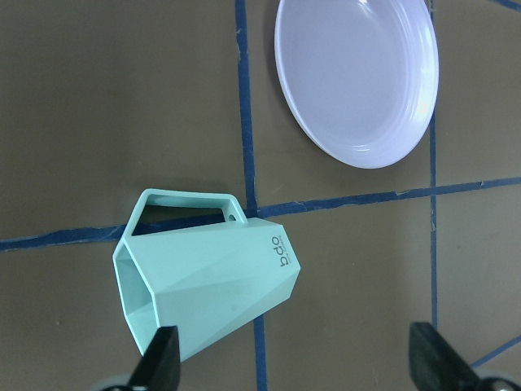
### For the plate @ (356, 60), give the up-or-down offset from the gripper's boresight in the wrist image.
up 16.4 centimetres

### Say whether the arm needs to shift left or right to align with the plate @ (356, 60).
right

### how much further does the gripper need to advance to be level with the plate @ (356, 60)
22.3 centimetres

